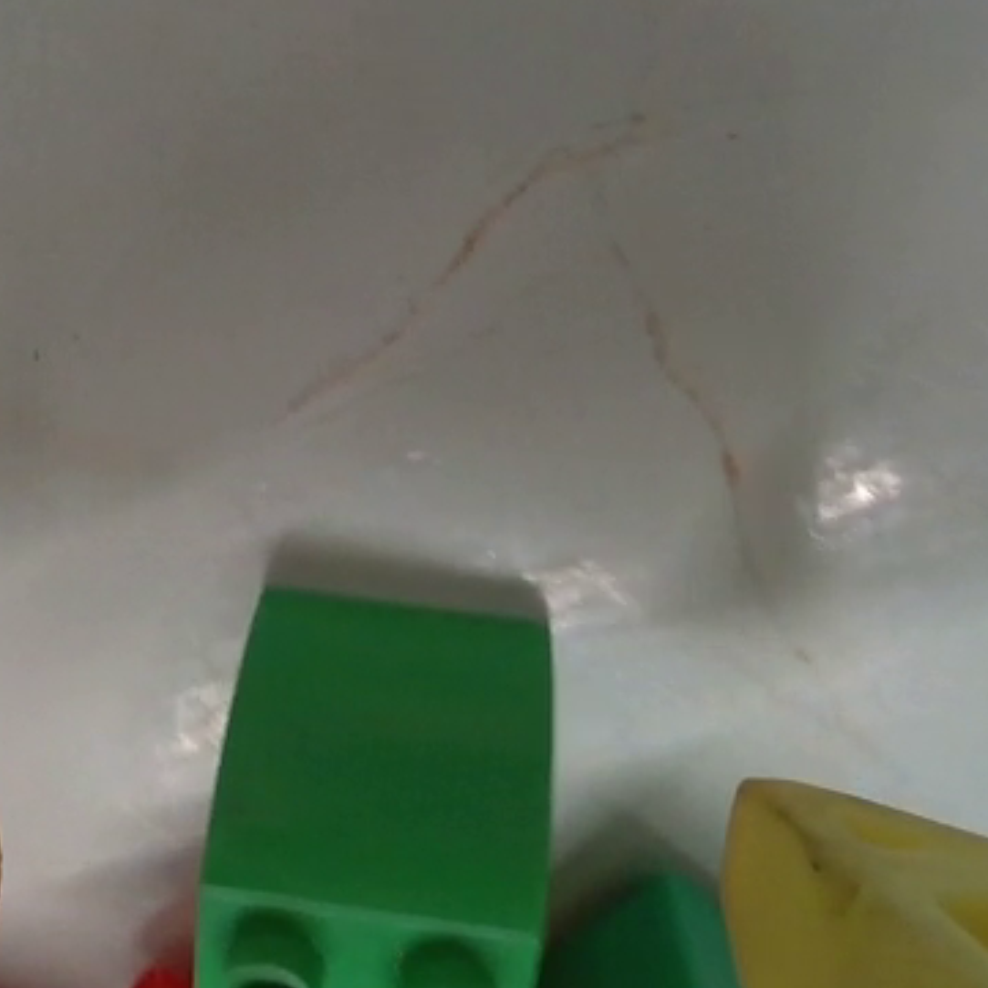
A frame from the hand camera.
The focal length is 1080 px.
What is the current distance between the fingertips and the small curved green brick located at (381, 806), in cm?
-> 0.7 centimetres.
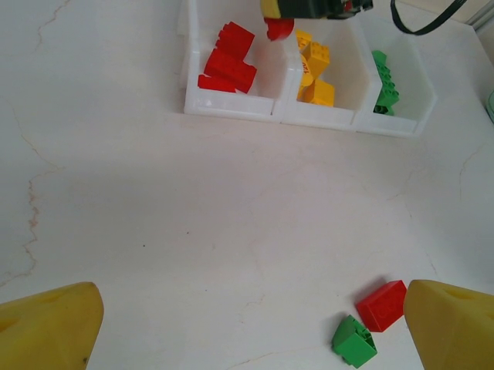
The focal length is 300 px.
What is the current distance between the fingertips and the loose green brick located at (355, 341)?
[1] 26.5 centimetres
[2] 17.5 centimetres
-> 1
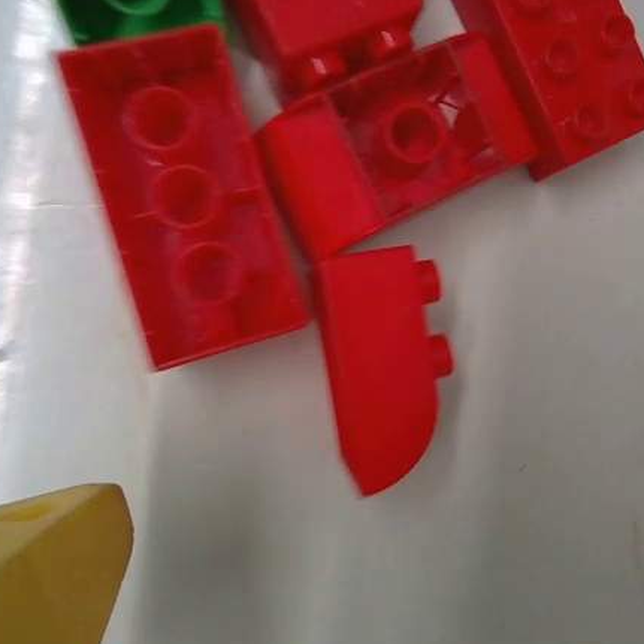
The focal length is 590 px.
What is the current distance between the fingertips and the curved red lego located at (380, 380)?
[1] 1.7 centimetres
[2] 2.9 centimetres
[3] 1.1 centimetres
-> 2
